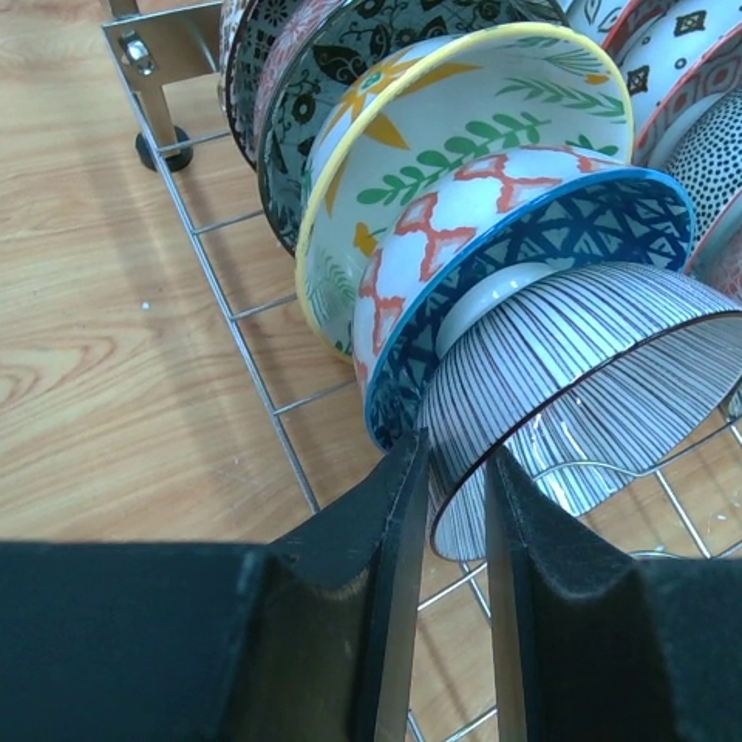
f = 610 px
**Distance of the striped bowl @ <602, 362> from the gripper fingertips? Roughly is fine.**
43 mm

